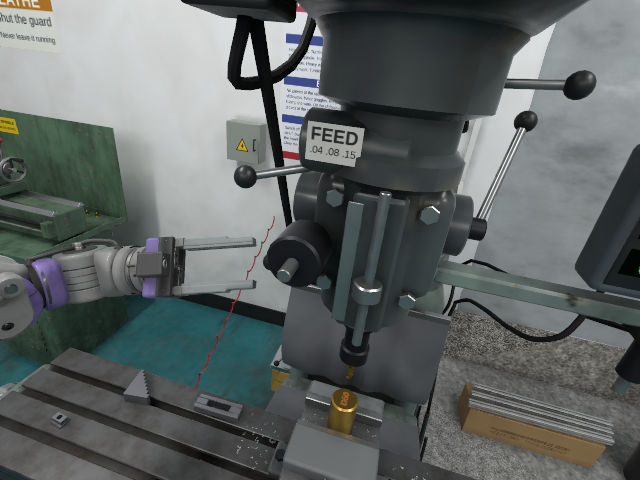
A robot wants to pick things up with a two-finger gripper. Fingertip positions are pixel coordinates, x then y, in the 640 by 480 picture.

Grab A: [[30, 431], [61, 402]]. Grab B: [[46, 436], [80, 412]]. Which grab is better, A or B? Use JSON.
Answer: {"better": "B", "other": "misses"}

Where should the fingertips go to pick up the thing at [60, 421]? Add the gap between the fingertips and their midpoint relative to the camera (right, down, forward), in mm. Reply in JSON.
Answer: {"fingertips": [[44, 429], [76, 412]], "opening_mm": 52, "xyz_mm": [-507, 354, 653]}

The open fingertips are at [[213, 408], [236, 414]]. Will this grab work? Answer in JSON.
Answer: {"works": false, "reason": "too_narrow"}

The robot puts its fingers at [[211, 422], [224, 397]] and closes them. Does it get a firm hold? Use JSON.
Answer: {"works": true}

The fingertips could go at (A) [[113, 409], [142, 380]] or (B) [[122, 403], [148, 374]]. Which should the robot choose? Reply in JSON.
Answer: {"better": "B", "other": "finger_hits_object"}

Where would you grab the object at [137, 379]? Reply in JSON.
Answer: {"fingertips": [[125, 406], [153, 380]]}

